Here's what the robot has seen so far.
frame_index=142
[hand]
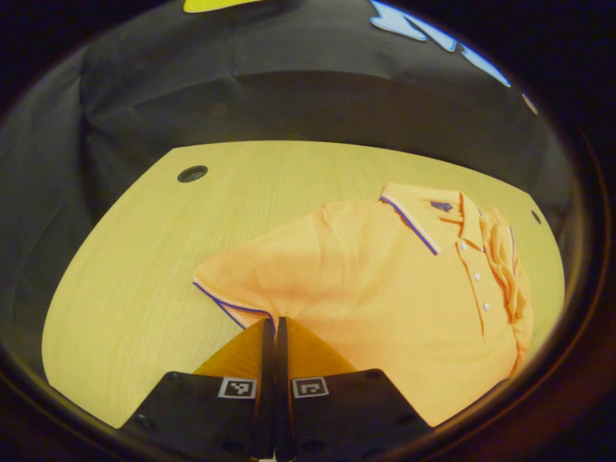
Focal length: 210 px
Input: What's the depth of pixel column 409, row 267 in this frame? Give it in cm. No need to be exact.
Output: 19 cm.
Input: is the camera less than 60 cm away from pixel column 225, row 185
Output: Yes.
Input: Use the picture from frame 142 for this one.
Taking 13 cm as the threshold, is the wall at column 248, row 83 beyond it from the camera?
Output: Yes.
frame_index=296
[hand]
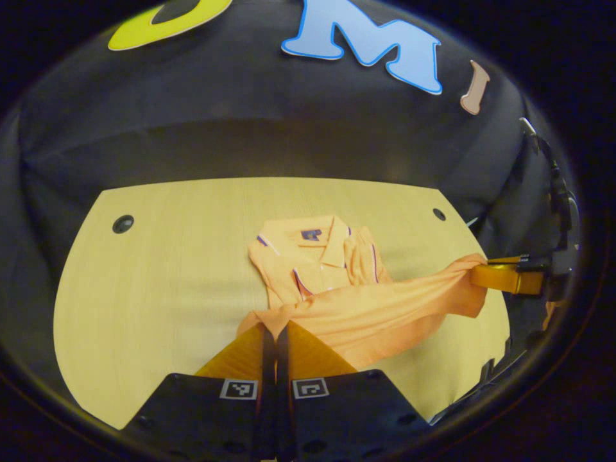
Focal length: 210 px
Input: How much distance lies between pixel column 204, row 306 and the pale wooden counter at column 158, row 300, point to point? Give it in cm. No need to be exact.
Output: 8 cm.
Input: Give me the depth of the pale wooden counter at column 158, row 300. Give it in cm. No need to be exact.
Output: 25 cm.
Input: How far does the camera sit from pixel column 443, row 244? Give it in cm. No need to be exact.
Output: 51 cm.
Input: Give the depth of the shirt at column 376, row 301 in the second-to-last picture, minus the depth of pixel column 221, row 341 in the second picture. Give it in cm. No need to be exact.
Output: -8 cm.
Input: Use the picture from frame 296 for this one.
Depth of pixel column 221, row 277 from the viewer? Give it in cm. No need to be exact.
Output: 32 cm.
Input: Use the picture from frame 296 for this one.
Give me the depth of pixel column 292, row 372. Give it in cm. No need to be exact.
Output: 8 cm.
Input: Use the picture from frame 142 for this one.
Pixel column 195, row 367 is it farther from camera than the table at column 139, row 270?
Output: No.
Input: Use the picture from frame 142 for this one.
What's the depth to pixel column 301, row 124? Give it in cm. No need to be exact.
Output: 36 cm.
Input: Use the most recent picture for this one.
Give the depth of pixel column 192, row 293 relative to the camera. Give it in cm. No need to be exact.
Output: 28 cm.
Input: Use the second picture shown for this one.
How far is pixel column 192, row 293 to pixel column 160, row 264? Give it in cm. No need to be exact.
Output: 9 cm.
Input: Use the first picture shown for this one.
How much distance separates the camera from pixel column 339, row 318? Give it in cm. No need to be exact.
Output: 15 cm.
